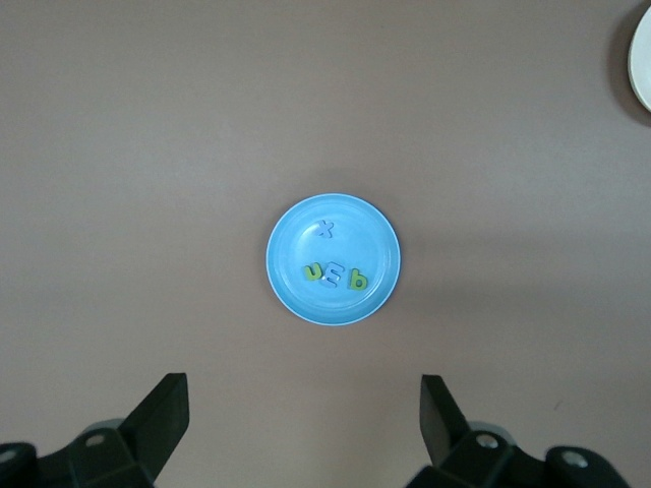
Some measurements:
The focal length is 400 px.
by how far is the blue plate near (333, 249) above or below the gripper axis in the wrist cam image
2.1 centimeters up
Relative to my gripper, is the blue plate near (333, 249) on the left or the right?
Right
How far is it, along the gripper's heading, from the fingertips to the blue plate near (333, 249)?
44.5 centimeters
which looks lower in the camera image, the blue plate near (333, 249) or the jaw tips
The jaw tips
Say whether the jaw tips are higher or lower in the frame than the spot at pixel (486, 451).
Higher
